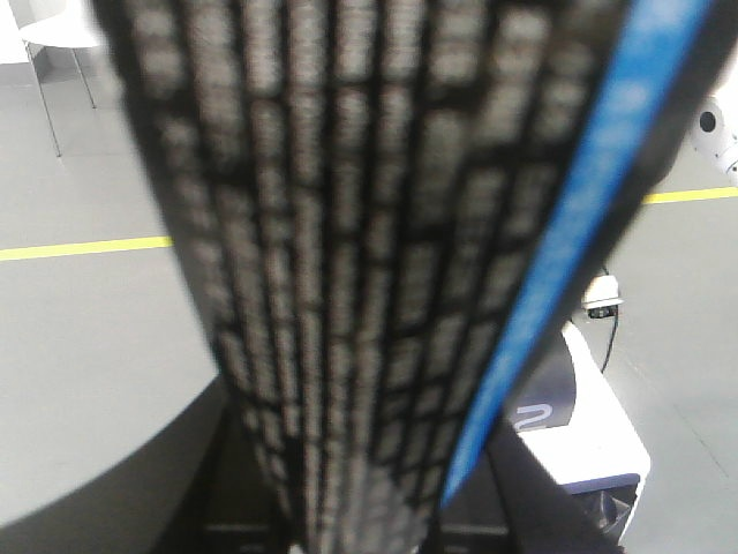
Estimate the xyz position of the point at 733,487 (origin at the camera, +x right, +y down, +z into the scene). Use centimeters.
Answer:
(78.6, 48.6, 118.6)

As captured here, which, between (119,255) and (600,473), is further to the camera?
(119,255)

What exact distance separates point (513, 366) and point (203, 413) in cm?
4.9

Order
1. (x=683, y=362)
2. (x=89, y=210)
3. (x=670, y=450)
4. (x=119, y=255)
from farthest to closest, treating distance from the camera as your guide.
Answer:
(x=89, y=210) > (x=119, y=255) > (x=683, y=362) > (x=670, y=450)

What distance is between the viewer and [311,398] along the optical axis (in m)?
0.062

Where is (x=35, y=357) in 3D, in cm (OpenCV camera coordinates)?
(-85.9, 27.8, 153.9)

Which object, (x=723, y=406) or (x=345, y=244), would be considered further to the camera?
(x=723, y=406)

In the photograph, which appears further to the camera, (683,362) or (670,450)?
(683,362)

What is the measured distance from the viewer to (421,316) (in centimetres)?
5.4

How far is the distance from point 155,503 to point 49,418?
1542 millimetres

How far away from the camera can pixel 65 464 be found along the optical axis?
1.283 m

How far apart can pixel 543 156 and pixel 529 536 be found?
52 mm

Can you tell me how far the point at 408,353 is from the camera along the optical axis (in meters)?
0.056

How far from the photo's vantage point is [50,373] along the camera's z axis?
1495mm

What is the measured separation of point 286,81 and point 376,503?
54 millimetres

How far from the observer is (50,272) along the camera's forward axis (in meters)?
1.817

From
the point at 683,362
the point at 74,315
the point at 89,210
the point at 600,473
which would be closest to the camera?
the point at 600,473

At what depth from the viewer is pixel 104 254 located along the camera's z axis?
6.177 feet

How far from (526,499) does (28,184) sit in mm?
2548

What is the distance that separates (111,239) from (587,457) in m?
1.625

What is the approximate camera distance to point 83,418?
1.380m

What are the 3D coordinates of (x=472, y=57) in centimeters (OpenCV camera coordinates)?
(0.9, -1.5, 4.3)

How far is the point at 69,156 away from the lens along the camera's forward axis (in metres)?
2.421
